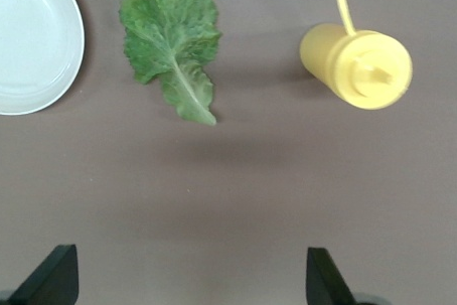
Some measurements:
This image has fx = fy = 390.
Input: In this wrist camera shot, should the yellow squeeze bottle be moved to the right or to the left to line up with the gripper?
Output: left
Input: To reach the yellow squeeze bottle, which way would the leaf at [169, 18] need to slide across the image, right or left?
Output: right
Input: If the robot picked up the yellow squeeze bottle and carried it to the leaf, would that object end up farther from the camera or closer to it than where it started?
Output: farther
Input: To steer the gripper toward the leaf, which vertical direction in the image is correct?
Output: up
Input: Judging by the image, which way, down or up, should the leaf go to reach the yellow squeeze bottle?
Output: down
